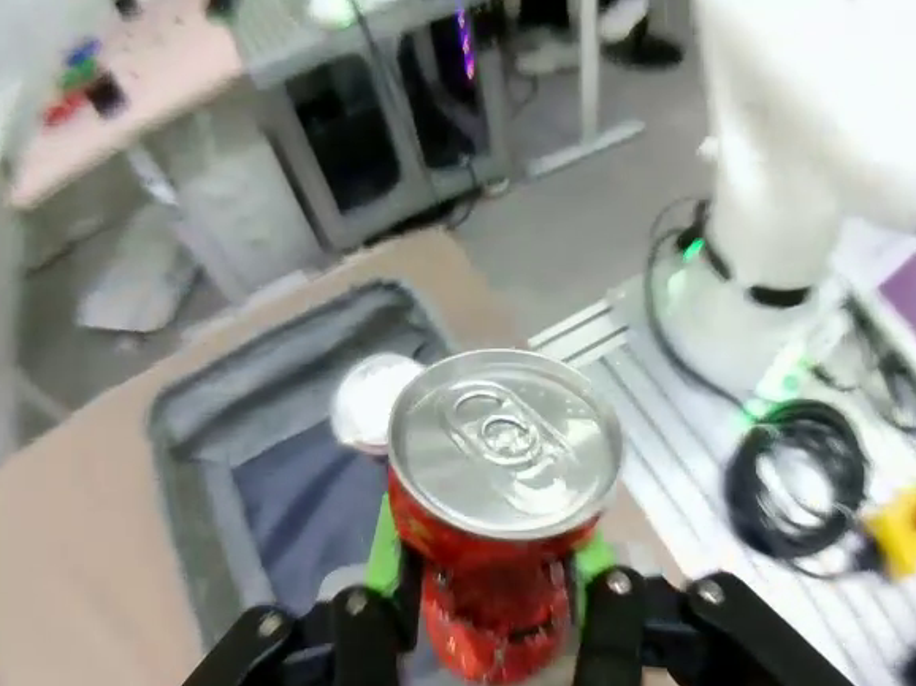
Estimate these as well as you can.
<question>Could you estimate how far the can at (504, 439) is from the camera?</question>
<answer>approx. 11.8 cm</answer>
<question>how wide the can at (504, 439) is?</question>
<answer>approx. 4.7 cm</answer>
